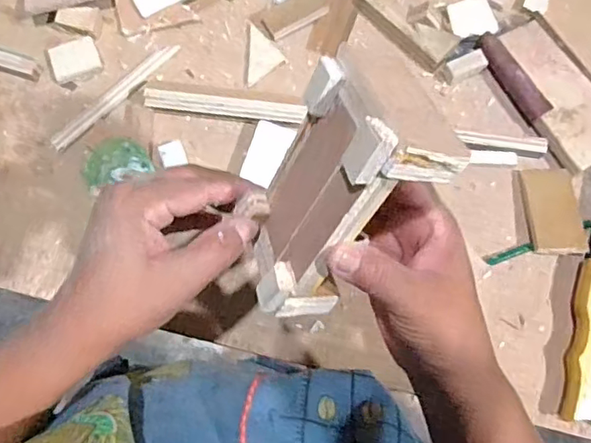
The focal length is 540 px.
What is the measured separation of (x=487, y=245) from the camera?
0.52m

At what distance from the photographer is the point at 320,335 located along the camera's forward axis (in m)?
0.49

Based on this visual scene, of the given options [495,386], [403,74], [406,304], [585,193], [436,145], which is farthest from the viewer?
[585,193]

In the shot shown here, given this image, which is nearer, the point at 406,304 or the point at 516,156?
the point at 406,304

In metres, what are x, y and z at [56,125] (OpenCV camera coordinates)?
(-0.236, -0.094, 0.521)

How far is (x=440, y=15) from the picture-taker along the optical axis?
562 mm

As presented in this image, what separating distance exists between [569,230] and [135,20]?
0.47 metres

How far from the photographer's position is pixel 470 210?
1.718ft

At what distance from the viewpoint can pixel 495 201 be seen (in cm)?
52.5

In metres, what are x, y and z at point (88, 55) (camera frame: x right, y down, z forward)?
(-0.208, -0.166, 0.532)

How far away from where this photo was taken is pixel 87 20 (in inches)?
21.12

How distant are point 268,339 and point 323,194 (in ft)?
0.82

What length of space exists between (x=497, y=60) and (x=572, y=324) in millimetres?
259

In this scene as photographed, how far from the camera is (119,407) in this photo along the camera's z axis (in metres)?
0.28

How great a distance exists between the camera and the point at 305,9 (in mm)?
557

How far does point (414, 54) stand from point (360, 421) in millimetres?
381

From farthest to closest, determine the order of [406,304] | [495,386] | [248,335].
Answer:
[248,335] > [495,386] > [406,304]

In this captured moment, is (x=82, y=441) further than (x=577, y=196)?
No

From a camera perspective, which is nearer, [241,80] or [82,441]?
[82,441]

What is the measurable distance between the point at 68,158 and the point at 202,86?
0.15 metres

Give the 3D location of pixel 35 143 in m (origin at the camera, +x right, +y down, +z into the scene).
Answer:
(-0.253, -0.075, 0.513)

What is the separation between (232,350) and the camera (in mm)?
477
